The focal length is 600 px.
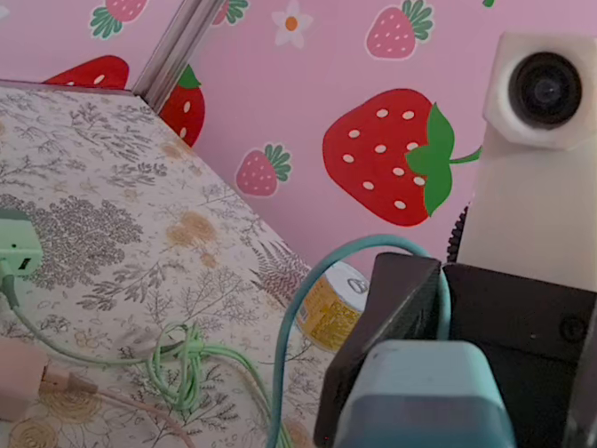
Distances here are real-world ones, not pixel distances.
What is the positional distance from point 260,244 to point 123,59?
0.317 m

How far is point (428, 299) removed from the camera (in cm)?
17.2

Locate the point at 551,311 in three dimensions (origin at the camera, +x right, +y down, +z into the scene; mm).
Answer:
(77, 25, 171)

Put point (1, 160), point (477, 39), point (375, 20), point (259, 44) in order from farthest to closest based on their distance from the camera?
1. point (259, 44)
2. point (375, 20)
3. point (477, 39)
4. point (1, 160)

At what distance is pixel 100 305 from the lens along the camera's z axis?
0.543 metres

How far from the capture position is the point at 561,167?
0.176 metres

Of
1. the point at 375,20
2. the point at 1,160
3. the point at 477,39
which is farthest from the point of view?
the point at 375,20

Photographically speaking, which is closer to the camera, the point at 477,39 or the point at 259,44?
the point at 477,39

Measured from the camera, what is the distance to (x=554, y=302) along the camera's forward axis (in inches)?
6.70

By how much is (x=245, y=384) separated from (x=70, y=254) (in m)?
0.183

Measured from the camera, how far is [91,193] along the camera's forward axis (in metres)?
0.651

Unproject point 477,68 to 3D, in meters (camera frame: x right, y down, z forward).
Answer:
(0.227, -0.182, 0.714)

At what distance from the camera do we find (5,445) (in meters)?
0.412

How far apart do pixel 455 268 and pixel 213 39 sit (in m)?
0.773

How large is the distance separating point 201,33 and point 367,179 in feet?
1.042

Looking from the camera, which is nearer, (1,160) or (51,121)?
(1,160)

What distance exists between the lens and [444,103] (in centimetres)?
74.0

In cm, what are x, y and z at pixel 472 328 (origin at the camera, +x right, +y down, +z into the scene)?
(5.5, 3.1, 18.1)

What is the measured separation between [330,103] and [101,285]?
15.21 inches

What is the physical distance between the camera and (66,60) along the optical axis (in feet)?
2.626

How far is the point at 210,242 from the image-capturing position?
2.325ft

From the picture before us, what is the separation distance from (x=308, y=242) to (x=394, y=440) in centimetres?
78.2
